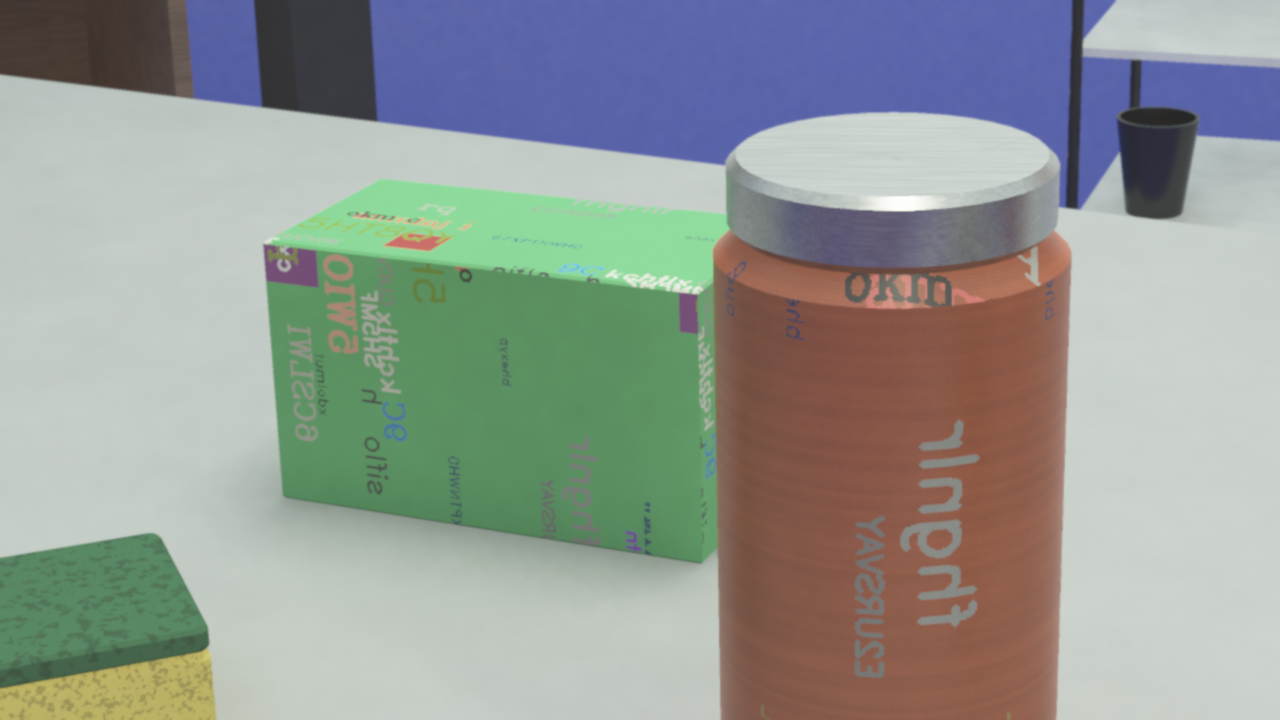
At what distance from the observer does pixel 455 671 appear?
640mm

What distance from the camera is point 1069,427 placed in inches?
30.76

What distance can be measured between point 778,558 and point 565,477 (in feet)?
0.651

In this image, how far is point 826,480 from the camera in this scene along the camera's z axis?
0.499 metres

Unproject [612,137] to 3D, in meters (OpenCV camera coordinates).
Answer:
(-0.041, -0.328, 3.862)

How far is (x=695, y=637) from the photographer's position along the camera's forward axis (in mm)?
655

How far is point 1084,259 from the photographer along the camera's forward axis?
93.2 centimetres

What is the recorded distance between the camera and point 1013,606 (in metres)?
0.513

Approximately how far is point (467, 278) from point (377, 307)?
0.030 meters

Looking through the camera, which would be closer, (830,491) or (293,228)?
(830,491)

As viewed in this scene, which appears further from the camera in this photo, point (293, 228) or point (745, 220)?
point (293, 228)

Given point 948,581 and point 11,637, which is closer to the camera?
point 948,581

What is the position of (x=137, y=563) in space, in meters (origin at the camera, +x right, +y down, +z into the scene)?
(-0.120, 0.049, 0.627)

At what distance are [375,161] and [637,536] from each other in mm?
413

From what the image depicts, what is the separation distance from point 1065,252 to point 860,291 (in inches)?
1.90

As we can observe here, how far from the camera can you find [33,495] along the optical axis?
752mm

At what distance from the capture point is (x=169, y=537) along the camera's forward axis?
0.721m
